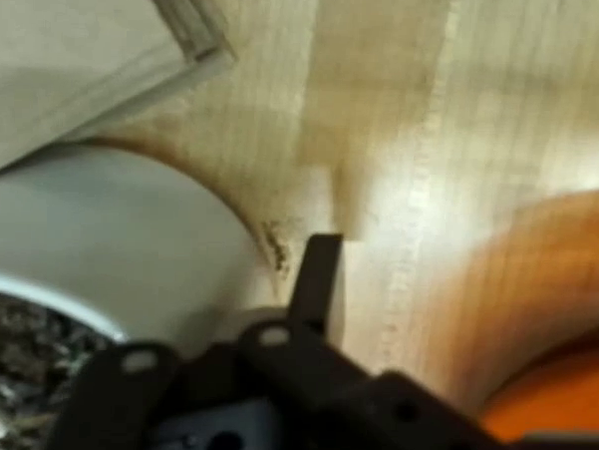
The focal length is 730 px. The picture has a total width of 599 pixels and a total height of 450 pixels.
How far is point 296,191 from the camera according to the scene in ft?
0.559

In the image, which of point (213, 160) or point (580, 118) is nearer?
point (580, 118)

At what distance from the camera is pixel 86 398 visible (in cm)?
10.4

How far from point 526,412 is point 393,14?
94 mm

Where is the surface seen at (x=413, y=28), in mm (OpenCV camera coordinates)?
(23, -40, 146)

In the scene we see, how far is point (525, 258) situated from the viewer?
167 millimetres

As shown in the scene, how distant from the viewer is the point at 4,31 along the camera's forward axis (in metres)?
0.150

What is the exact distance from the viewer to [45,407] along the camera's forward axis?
0.179 meters

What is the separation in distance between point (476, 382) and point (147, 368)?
4.16 inches

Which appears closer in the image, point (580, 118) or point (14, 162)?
point (580, 118)

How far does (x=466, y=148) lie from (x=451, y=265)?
0.031 metres

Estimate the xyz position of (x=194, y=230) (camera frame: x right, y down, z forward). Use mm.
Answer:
(-21, 1, 159)

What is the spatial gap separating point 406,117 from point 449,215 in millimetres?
26

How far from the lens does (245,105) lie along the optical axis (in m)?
0.162

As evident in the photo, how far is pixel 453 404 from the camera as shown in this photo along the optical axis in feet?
0.629

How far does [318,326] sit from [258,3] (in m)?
0.069

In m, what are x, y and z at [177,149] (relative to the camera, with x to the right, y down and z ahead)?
(-0.027, -0.017, 0.171)

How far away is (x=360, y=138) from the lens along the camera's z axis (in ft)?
0.527

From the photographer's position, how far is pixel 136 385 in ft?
0.346

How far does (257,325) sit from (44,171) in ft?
0.241

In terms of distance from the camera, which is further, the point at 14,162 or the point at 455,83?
the point at 14,162
